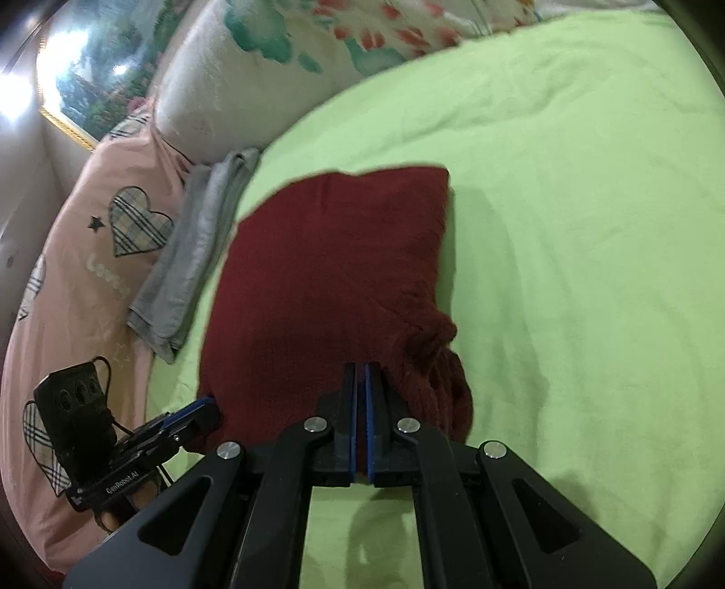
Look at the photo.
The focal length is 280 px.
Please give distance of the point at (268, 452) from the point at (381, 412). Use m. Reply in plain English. The 3D distance between the point at (268, 452) and the point at (381, 412) comes to 0.04m.
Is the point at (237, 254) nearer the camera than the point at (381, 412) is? no
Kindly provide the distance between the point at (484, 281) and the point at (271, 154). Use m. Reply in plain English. Taking depth into account, the point at (484, 281) and the point at (271, 154) are 0.52m apart.
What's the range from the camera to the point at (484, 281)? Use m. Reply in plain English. Measured from the camera, the point at (484, 281) is 0.16m away.
